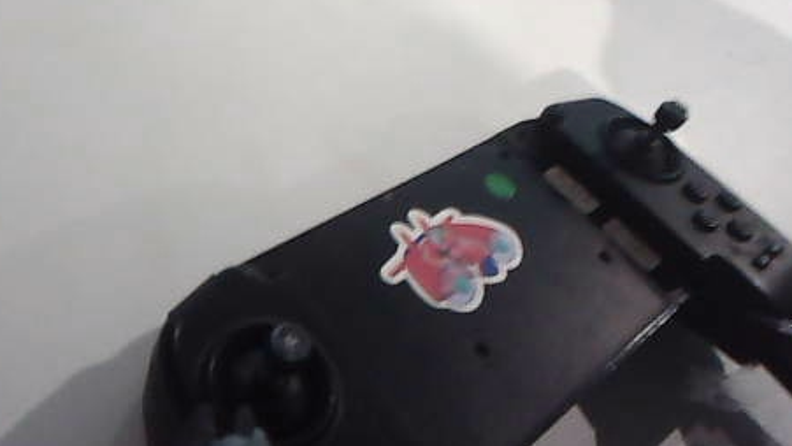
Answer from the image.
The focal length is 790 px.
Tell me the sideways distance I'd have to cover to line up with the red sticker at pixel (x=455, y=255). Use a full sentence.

The left-right offset of the red sticker at pixel (x=455, y=255) with respect to the end effector is 0.057 meters right.

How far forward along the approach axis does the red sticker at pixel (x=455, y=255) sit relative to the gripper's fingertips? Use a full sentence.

The approach depth from the fingertips to the red sticker at pixel (x=455, y=255) is about 0.130 meters.

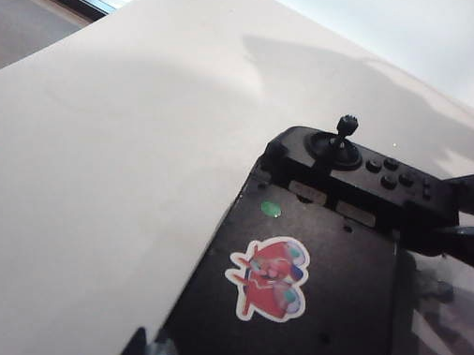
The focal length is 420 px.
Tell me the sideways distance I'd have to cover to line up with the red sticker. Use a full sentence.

The left-right offset of the red sticker with respect to the end effector is 0.042 meters right.

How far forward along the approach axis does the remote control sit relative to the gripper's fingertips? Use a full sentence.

The approach depth from the fingertips to the remote control is about 0.052 meters.

